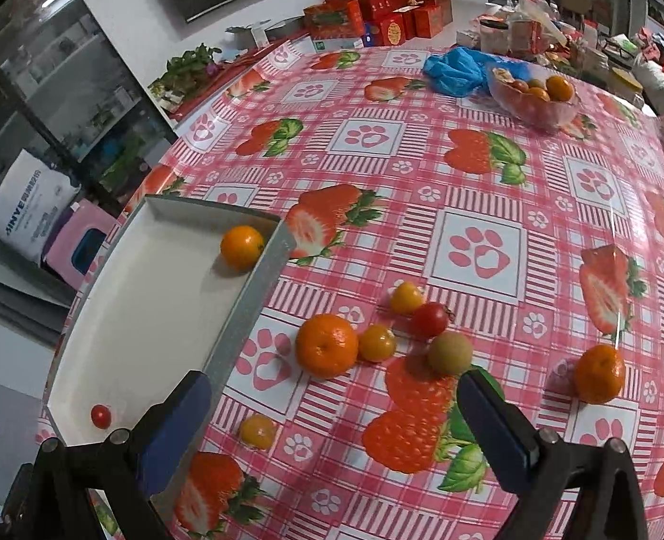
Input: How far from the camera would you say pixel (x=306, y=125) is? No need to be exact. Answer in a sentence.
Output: Looking through the camera, pixel (x=306, y=125) is about 13 inches away.
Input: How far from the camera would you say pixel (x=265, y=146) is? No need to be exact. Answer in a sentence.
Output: Looking through the camera, pixel (x=265, y=146) is about 13 inches away.
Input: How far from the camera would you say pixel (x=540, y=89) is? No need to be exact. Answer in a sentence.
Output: Looking through the camera, pixel (x=540, y=89) is about 9 inches away.
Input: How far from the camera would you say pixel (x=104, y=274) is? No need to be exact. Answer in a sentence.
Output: Looking through the camera, pixel (x=104, y=274) is about 10 inches away.
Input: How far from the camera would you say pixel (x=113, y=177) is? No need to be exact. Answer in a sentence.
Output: Looking through the camera, pixel (x=113, y=177) is about 42 inches away.
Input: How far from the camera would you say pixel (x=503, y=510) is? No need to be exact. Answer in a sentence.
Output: Looking through the camera, pixel (x=503, y=510) is about 4 inches away.
